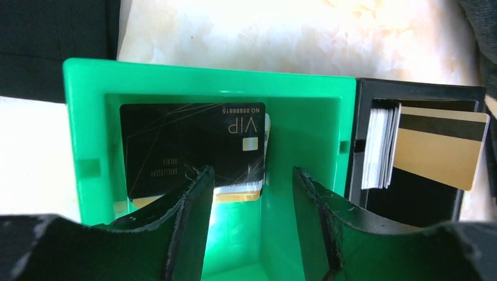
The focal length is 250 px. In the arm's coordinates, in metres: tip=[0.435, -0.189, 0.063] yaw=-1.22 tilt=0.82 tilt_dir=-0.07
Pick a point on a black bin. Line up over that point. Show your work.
Black bin: at (422, 94)
Where the gripper would land: (242, 167)
Error right in the picture: about 0.092 m
Error up in the picture: about 0.046 m
Picture right, in the arm's axes = (cos(yaw), sin(yaw)) = (cos(-1.22), sin(-1.22)) = (0.344, -0.939)
Picture up, in the arm's axes = (-sin(yaw), cos(yaw)) = (0.939, 0.344)
Move = error right * picture right + error up * picture up = 0.092 * (0.344, -0.939) + 0.046 * (0.939, 0.344) = (0.075, -0.071) m
Target = tip + move = (0.435, -0.189) + (0.075, -0.071) = (0.510, -0.260) m
Length of the move = sqrt(0.075^2 + (-0.071)^2) = 0.103 m
Lined up already (within 0.02 m)? 0.103 >= 0.02, so no
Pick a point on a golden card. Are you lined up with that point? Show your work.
Golden card: at (237, 196)
Where the gripper would land: (242, 167)
Error right in the picture: about -0.001 m
Error up in the picture: about -0.021 m
Picture right, in the arm's axes = (cos(yaw), sin(yaw)) = (cos(-1.22), sin(-1.22)) = (0.344, -0.939)
Picture up, in the arm's axes = (-sin(yaw), cos(yaw)) = (0.939, 0.344)
Move = error right * picture right + error up * picture up = -0.001 * (0.344, -0.939) + (-0.021) * (0.939, 0.344) = (-0.020, -0.006) m
Target = tip + move = (0.435, -0.189) + (-0.020, -0.006) = (0.415, -0.195) m
Length of the move = sqrt((-0.020)^2 + (-0.006)^2) = 0.021 m
Lined up (within 0.02 m)? 0.021 >= 0.02, so no
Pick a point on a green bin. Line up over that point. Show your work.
Green bin: at (305, 94)
Where the gripper would land: (242, 167)
Error right in the picture: about 0.010 m
Error up in the picture: about 0.044 m
Picture right, in the arm's axes = (cos(yaw), sin(yaw)) = (cos(-1.22), sin(-1.22)) = (0.344, -0.939)
Picture up, in the arm's axes = (-sin(yaw), cos(yaw)) = (0.939, 0.344)
Move = error right * picture right + error up * picture up = 0.010 * (0.344, -0.939) + 0.044 * (0.939, 0.344) = (0.045, 0.006) m
Target = tip + move = (0.435, -0.189) + (0.045, 0.006) = (0.480, -0.183) m
Length of the move = sqrt(0.045^2 + 0.006^2) = 0.045 m
Lined up already (within 0.02 m)? 0.045 >= 0.02, so no
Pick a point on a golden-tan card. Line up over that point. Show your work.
Golden-tan card: at (439, 149)
Where the gripper would land: (242, 167)
Error right in the picture: about 0.144 m
Error up in the picture: about 0.008 m
Picture right, in the arm's axes = (cos(yaw), sin(yaw)) = (cos(-1.22), sin(-1.22)) = (0.344, -0.939)
Picture up, in the arm's axes = (-sin(yaw), cos(yaw)) = (0.939, 0.344)
Move = error right * picture right + error up * picture up = 0.144 * (0.344, -0.939) + 0.008 * (0.939, 0.344) = (0.057, -0.132) m
Target = tip + move = (0.435, -0.189) + (0.057, -0.132) = (0.492, -0.321) m
Length of the move = sqrt(0.057^2 + (-0.132)^2) = 0.144 m
Lined up already (within 0.02 m)? 0.144 >= 0.02, so no
